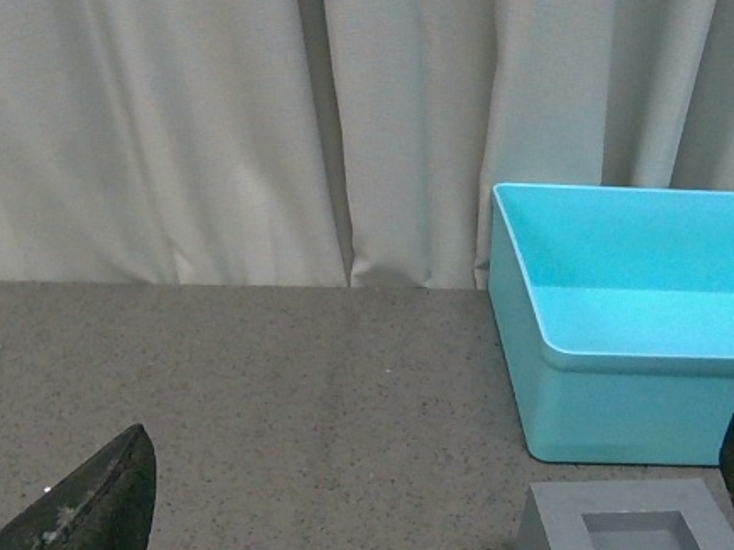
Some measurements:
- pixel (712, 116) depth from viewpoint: 23.6 inches
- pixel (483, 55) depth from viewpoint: 22.0 inches
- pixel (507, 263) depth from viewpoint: 20.9 inches
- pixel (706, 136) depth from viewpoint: 24.0 inches
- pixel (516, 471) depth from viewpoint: 17.6 inches
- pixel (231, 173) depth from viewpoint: 23.7 inches
